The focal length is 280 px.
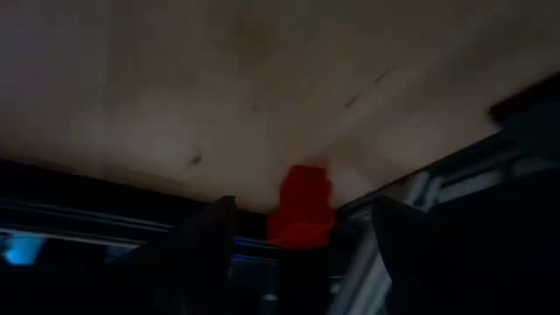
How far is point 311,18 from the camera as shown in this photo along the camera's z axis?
0.079 m

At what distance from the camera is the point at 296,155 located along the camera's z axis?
142mm

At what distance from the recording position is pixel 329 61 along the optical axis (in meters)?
0.092

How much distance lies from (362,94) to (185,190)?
0.125 m

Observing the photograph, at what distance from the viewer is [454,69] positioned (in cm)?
9.4

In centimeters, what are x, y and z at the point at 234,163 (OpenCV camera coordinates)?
(-2.5, 0.2, 14.9)

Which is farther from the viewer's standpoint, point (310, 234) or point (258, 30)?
point (310, 234)

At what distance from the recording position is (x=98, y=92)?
10.5cm

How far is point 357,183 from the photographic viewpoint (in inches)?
6.56

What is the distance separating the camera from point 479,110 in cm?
11.0

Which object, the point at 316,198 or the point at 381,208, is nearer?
the point at 381,208

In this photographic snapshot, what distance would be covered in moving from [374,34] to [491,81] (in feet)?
0.161

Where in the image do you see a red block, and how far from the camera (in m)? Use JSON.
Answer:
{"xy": [301, 207], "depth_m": 0.143}

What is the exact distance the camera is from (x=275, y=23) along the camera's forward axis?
0.264 ft

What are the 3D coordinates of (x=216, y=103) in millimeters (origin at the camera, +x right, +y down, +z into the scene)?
(-25, -22, 110)

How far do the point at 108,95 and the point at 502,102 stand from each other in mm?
150

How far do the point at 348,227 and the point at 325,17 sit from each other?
0.486ft
